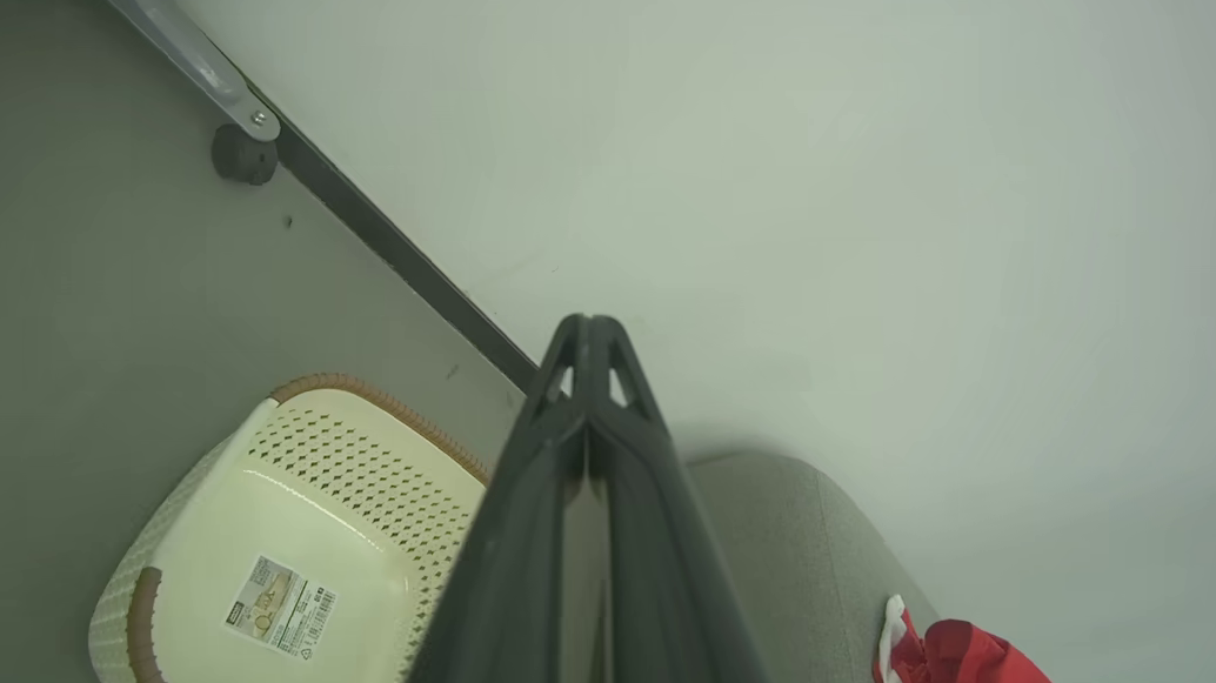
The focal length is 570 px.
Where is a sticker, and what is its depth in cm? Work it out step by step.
Pixel: (281, 609)
Edge pixels: (241, 591), (323, 627)
Span in the image = √((323 - 241)² + (627 - 591)²) = 90 px
True span ≈ 7.9 cm
Depth = focal length · true span / span in the image = 570 · 7.9 / 90 = 50.0 cm
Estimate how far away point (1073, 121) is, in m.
0.503
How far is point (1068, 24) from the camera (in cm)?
45.4
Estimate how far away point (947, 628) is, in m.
0.583
